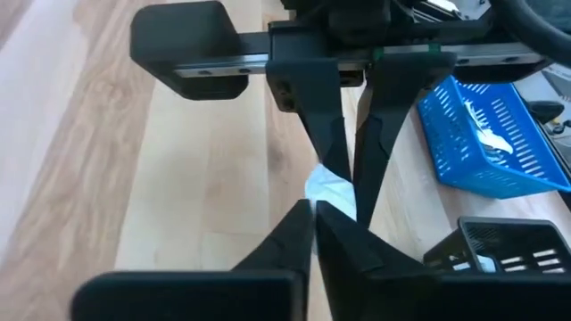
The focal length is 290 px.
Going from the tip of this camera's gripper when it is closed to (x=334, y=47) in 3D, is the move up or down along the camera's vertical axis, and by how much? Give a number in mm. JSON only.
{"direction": "up", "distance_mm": 68}

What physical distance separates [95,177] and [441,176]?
0.285 m

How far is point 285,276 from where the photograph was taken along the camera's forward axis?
0.035m

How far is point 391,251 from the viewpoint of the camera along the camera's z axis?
0.223 feet

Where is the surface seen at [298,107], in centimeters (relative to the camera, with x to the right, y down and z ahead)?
(0.6, -2.3, 12.1)

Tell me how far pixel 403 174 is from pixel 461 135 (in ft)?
0.202

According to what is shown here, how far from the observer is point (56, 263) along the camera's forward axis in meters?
0.140

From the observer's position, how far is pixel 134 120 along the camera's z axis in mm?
194

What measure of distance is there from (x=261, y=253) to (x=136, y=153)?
14.9 cm

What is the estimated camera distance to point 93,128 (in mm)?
180

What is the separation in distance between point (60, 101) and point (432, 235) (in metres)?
0.291

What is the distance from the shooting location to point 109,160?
17.4 centimetres

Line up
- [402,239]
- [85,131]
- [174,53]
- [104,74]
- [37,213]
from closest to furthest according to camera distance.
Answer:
1. [174,53]
2. [37,213]
3. [85,131]
4. [104,74]
5. [402,239]

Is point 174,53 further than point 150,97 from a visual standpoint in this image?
No

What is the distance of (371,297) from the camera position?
5.5 cm

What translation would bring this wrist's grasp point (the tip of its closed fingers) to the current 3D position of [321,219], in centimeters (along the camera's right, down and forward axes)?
(0.1, -0.1, -1.9)

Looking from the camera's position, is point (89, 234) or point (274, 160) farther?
point (274, 160)

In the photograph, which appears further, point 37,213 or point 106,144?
point 106,144

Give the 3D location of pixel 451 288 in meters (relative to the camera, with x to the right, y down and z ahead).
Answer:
(0.020, 0.016, 0.035)

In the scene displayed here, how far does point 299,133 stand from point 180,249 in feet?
0.429

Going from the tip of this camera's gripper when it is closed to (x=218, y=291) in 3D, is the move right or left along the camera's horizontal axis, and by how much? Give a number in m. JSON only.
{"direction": "left", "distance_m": 0.019}

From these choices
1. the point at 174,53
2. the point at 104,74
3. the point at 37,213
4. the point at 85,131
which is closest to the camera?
the point at 174,53

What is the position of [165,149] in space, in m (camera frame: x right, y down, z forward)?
(-0.079, -0.008, 0.192)

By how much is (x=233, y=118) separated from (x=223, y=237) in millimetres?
95

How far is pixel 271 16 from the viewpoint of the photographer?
320 millimetres

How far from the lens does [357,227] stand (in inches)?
3.19

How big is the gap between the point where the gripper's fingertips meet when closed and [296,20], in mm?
77
